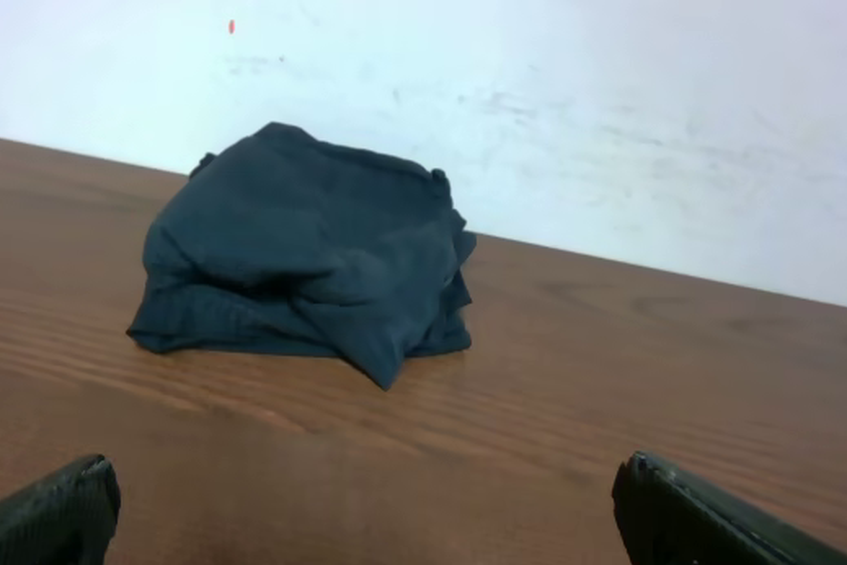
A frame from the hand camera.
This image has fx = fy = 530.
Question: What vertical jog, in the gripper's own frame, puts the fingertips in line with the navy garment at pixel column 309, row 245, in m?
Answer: Shift 0.056 metres down.

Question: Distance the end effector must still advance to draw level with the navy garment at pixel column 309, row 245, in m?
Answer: Estimated 0.267 metres.

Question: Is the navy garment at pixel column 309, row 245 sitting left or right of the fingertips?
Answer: My answer: left.

